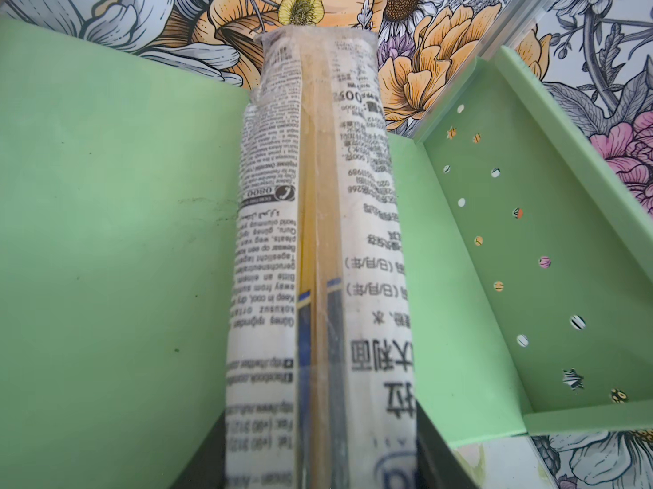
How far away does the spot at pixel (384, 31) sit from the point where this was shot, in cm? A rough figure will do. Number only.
41

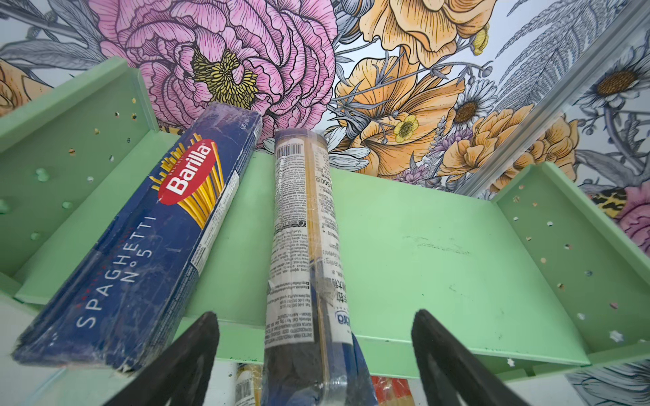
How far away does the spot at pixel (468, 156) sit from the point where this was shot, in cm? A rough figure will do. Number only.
64

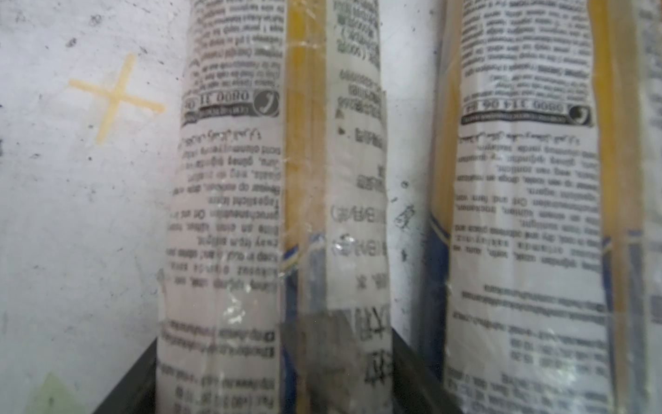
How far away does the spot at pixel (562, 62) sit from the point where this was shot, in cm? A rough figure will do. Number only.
11

